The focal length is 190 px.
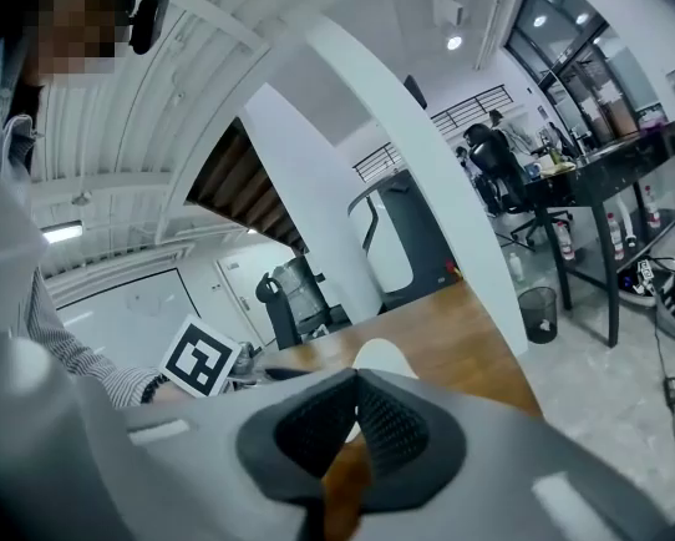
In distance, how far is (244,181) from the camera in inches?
90.41

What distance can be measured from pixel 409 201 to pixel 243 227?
3171 millimetres

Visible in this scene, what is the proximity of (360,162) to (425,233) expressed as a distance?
6256 millimetres

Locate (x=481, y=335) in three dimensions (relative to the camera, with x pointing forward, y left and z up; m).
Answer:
(0.244, -0.231, -0.106)

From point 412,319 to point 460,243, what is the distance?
567mm

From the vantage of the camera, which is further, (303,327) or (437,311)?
(303,327)

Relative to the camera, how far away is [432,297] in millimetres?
491

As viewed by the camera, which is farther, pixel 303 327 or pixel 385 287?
pixel 303 327

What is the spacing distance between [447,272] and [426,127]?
3.005ft

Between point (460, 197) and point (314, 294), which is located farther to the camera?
point (314, 294)

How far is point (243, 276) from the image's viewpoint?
3.777m

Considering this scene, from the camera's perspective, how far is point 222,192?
2.262 meters

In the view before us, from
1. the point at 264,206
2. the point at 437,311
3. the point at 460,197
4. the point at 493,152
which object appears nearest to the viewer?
the point at 437,311

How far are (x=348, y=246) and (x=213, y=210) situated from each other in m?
2.021

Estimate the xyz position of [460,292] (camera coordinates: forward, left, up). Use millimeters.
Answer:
(420, -312, -55)

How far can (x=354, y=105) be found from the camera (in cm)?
458.3

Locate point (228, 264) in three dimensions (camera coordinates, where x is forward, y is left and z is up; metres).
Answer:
(3.610, 2.220, 0.120)

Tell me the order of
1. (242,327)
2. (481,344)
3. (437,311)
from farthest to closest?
(242,327) → (437,311) → (481,344)

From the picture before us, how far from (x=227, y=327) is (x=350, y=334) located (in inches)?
129.97

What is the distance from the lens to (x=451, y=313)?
359 millimetres

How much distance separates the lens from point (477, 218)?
712 mm

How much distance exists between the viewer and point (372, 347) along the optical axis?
277mm

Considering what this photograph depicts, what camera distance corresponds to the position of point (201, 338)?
157mm
